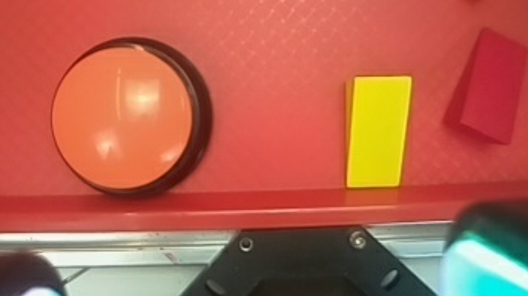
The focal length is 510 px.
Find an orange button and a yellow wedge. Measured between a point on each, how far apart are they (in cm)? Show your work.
Orange button: at (120, 111), depth ≈ 24.4 cm
Yellow wedge: at (378, 131), depth ≈ 27.9 cm
Offset in the image plane ≈ 13.3 cm
Depth offset = 27.9 - 24.4 = 3.5 cm
Total distance = sqrt(offset in the image plane^2 + depth offset^2) = sqrt(13.3^2 + 3.5^2) = 13.8 cm
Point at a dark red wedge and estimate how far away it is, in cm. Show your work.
Pixel: (488, 85)
Edge pixels: (481, 135), (507, 39)
Size in pixels = sqrt((507 - 481)^2 + (135 - 39)^2) = 99 px
Actual size ≈ 5.9 cm
Depth = focal length * actual size / size in pixels = 510 * 5.9 / 99 = 30.4 cm
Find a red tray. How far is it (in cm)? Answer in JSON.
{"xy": [275, 2], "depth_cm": 29.4}
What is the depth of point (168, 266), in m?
0.29
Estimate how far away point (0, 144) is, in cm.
28.6
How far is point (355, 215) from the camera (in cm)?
26.8
